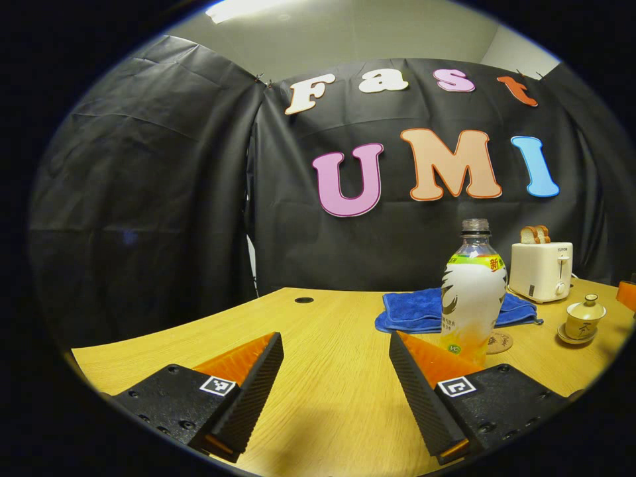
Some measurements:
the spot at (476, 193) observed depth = 62.6 cm
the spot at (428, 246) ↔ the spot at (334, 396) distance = 68.6 cm
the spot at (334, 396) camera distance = 17.3 cm
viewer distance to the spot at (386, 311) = 41.3 cm
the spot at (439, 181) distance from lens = 68.4 cm
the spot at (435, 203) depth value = 69.4 cm
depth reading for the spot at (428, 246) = 70.9 cm
